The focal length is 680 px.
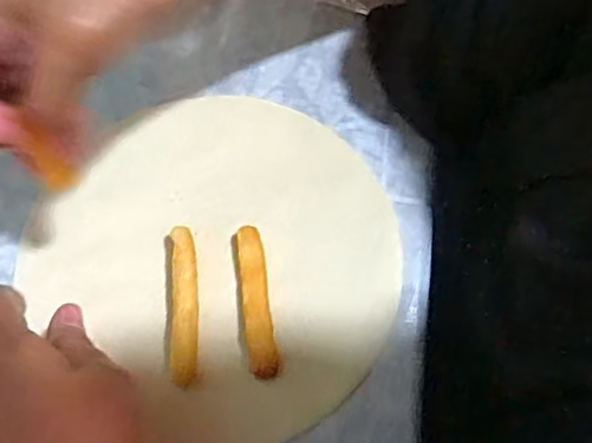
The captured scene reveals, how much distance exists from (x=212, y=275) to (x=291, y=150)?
3.18 inches

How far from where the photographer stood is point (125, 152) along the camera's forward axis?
36.7 centimetres

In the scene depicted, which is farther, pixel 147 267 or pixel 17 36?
pixel 147 267

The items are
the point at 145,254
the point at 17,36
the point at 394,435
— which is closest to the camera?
the point at 17,36

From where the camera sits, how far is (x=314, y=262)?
1.124 ft

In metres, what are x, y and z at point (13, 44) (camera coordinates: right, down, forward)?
(-0.099, -0.062, 0.241)

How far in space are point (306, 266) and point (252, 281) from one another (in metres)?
0.03

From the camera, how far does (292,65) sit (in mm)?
388

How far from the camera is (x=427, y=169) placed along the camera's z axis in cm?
36.4

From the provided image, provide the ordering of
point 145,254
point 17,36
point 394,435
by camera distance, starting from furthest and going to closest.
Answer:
point 145,254
point 394,435
point 17,36

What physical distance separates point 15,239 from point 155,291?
8.1 cm

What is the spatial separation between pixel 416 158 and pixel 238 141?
9.6cm

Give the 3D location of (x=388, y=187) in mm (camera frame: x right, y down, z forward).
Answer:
(48, -18, 357)

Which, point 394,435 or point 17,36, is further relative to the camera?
point 394,435

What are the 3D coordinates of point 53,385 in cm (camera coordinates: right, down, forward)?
(-8.3, 5.7, 23.5)

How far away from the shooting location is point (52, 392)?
0.23 metres

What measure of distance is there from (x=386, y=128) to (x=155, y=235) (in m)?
0.14

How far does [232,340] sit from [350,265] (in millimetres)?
69

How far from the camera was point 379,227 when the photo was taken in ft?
1.14

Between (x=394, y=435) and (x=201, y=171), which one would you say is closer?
(x=394, y=435)

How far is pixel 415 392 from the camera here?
0.32 m

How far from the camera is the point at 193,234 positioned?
1.137ft

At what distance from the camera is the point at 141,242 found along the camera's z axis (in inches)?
13.68
